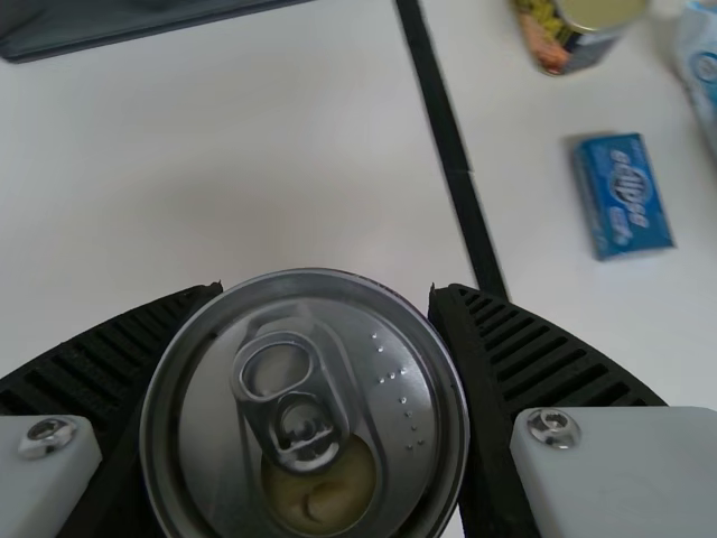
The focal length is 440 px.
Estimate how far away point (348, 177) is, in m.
0.295
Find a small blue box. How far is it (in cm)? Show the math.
Location: (625, 196)
Edge pixels: (605, 136), (635, 253)
Span in the image = √((635 - 605)² + (253 - 136)²) = 121 px
Real span ≈ 7.8 cm
Depth = focal length × real span / span in the image = 440 × 7.8 / 121 = 28.4 cm
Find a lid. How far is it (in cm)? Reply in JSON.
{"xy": [319, 381], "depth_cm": 7.7}
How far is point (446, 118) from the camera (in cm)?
30.3
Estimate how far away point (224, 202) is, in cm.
29.3
